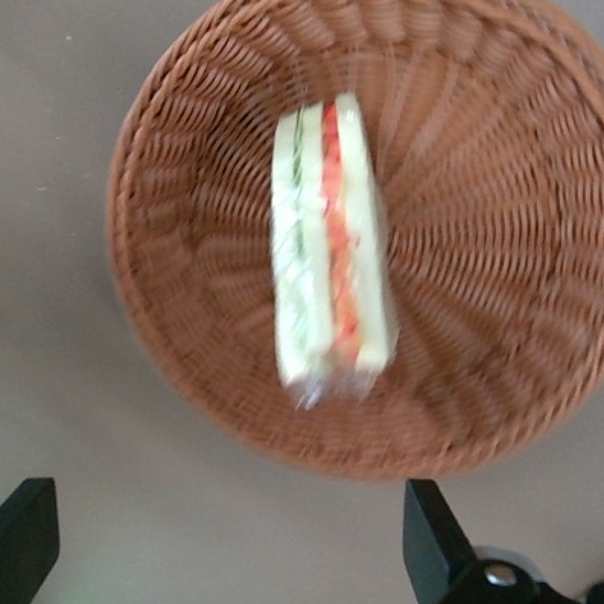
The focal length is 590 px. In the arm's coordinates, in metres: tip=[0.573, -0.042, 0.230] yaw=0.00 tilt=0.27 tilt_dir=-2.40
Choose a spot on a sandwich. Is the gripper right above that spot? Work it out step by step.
Sandwich: at (329, 268)
Going straight down, the gripper lands at: (302, 326)
Error right in the image ≈ 0.010 m
Error up in the image ≈ 0.024 m
Image right, in the arm's axes = (cos(yaw), sin(yaw)) = (cos(0.00), sin(0.00)) = (1.000, 0.000)
Image up, in the arm's axes = (-sin(yaw), cos(yaw)) = (0.000, 1.000)
Move = error right × image right + error up × image up = 0.010 × (1.000, 0.000) + 0.024 × (0.000, 1.000) = (0.010, 0.024) m
Target = tip + move = (0.573, -0.042) + (0.010, 0.024) = (0.583, -0.018) m
Length of the move = √(0.010² + 0.024²) = 0.026 m
Lined up (within 0.02 m)? 0.026 ≥ 0.02, so no
